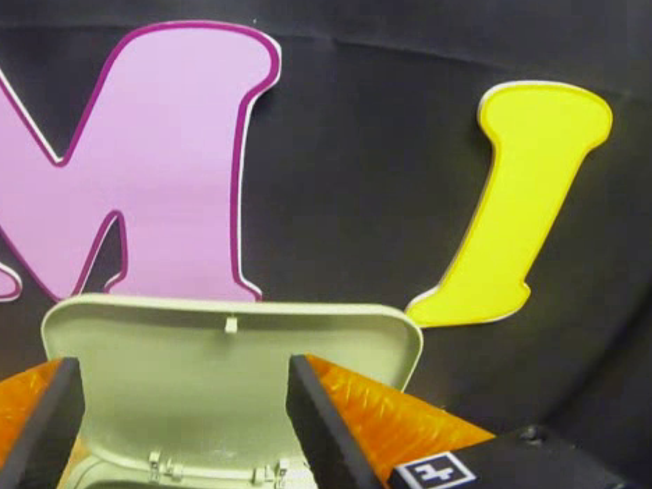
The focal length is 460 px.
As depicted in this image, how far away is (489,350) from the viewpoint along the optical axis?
53.1 centimetres

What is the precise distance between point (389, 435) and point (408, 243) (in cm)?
30.0

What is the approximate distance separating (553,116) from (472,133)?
8.4 centimetres

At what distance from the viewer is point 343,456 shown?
0.097 m

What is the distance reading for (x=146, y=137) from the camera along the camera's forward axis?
0.296m

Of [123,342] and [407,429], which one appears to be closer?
[407,429]

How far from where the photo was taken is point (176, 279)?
0.376m

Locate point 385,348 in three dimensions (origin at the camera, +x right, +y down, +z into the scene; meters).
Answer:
(0.031, 0.056, 0.211)

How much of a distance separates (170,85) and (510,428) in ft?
2.621

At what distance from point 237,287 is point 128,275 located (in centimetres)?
9.7

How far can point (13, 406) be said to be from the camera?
9.5 centimetres

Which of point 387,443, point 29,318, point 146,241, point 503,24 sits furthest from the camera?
point 29,318

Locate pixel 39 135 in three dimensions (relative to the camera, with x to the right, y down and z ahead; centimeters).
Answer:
(-21.1, -8.9, 27.8)

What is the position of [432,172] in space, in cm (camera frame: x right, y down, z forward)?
(8.9, -6.2, 35.6)

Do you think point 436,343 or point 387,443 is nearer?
point 387,443

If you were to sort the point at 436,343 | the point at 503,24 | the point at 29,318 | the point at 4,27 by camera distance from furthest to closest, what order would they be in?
the point at 436,343 > the point at 29,318 > the point at 503,24 > the point at 4,27

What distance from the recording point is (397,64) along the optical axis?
30.0 cm

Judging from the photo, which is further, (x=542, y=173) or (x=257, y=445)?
(x=542, y=173)

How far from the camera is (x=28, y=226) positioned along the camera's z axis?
32.3cm

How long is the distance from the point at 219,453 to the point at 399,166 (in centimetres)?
26.4

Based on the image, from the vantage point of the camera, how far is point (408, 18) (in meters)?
0.281

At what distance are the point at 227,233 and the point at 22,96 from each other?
8.01 inches

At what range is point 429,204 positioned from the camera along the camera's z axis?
0.374 metres
